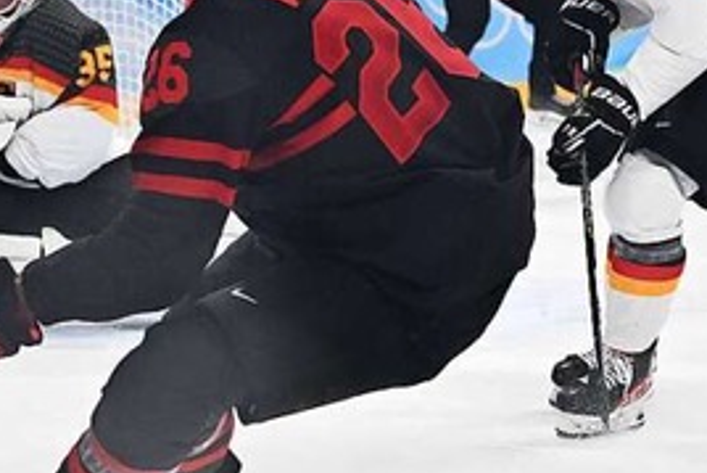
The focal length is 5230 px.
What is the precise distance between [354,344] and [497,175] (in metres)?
0.23

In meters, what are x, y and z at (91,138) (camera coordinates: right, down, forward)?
(-0.45, -0.17, 8.96)

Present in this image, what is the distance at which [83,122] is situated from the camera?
8925 mm

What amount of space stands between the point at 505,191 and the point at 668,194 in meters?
2.10

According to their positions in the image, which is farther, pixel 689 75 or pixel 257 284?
pixel 689 75

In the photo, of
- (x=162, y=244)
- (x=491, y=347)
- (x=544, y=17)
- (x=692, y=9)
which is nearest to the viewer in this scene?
(x=162, y=244)

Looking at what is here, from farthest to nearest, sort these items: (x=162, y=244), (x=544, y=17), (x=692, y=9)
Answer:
(x=544, y=17)
(x=692, y=9)
(x=162, y=244)

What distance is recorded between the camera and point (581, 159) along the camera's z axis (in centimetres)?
720

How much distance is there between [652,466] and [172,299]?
6.21ft

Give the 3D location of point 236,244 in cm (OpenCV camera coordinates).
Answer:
(-13, 1, 579)

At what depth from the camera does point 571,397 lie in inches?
294

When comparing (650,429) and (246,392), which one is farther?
(650,429)

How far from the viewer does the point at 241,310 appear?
5250 mm

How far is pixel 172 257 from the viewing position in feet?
16.3

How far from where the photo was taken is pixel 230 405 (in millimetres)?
5273

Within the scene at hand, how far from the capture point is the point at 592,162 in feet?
23.6

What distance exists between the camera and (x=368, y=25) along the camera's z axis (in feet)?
16.9

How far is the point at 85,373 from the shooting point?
8288 mm

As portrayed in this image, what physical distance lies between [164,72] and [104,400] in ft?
1.22

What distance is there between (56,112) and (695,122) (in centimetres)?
176

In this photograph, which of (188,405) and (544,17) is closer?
(188,405)

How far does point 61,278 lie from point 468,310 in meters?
0.58

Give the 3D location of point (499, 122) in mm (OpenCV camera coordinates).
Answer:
(151, -117, 5386)
